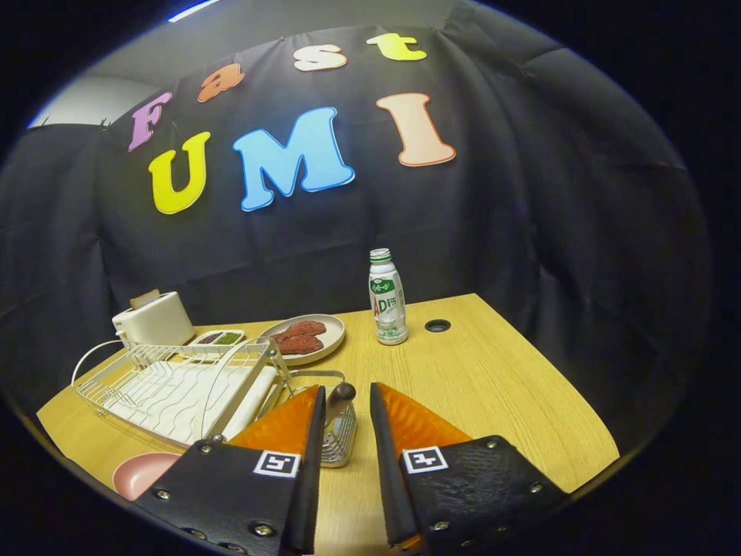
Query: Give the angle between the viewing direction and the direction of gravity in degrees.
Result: 76
